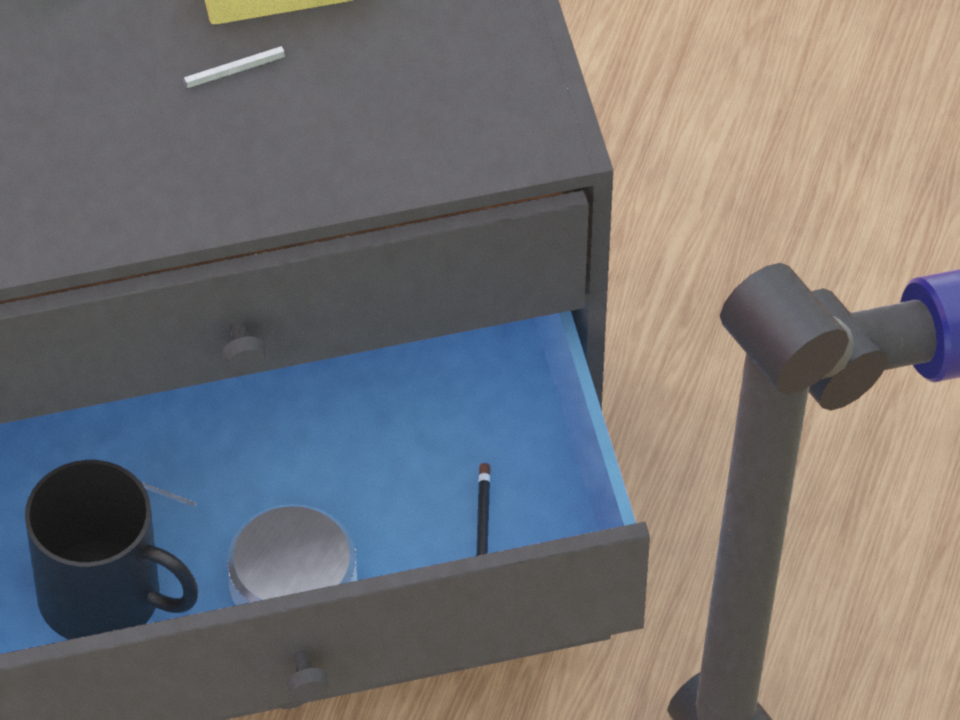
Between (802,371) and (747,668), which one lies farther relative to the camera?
(747,668)

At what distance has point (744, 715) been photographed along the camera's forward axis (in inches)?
121.79

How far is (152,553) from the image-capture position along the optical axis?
2.90 meters

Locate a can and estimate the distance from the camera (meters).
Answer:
(289,554), 2.955 meters

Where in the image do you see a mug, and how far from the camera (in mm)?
(98, 551), 2992 mm

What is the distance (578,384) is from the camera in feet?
9.75

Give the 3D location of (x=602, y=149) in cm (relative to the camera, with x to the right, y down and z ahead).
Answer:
(7.8, -13.4, 285.8)

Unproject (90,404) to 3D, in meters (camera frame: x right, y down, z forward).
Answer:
(-0.252, 0.029, 2.902)

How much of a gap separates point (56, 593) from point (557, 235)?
401 mm

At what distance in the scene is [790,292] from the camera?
8.959 feet

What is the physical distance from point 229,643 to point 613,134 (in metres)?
0.82

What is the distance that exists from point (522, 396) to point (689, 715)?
25.7 cm

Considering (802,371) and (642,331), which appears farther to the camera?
(642,331)

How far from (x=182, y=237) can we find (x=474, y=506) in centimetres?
32.3

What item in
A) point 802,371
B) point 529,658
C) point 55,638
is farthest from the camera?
point 529,658

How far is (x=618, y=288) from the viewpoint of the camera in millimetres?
3463

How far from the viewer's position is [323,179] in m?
2.84

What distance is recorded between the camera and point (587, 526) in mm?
3010

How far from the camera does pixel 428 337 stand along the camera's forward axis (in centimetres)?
293.3
